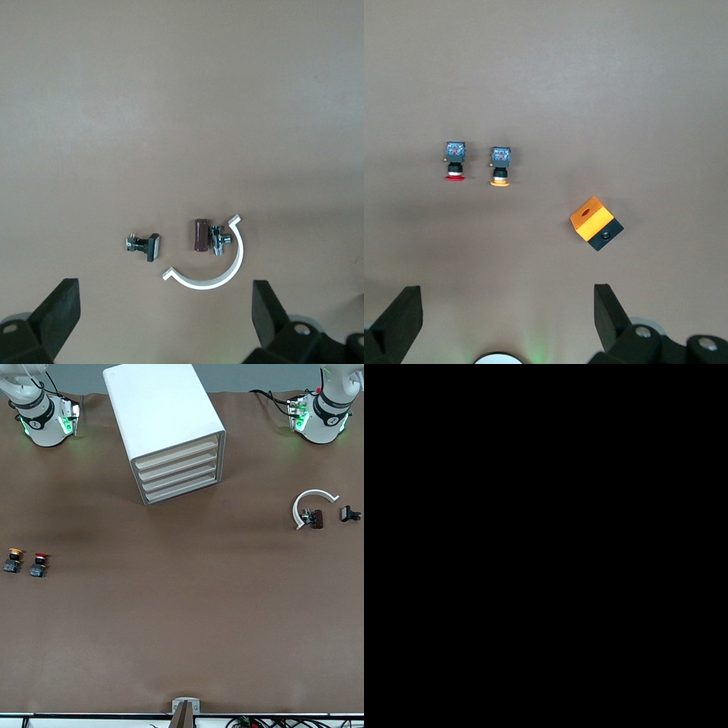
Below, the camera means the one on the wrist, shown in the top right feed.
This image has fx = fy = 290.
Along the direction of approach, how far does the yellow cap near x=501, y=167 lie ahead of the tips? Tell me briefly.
42.3cm.
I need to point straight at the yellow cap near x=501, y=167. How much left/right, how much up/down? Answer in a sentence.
Slide 3.7cm to the left and 4.3cm up.
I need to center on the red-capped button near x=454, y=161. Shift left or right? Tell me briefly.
Left.
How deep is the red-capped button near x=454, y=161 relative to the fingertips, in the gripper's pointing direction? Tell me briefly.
Around 41.9cm forward.
